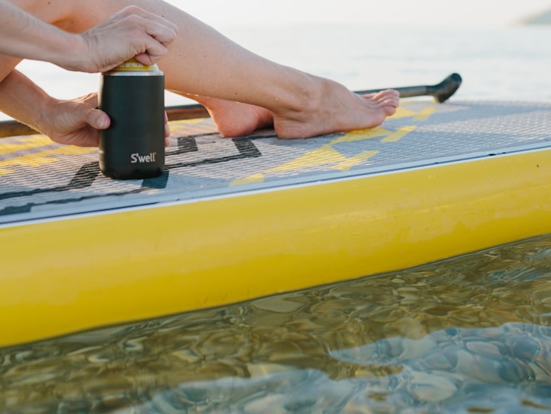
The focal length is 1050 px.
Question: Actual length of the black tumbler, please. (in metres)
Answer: 0.16 m.

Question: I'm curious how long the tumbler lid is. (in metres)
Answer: 0.06 m.

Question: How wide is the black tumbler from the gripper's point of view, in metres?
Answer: 0.09 m.

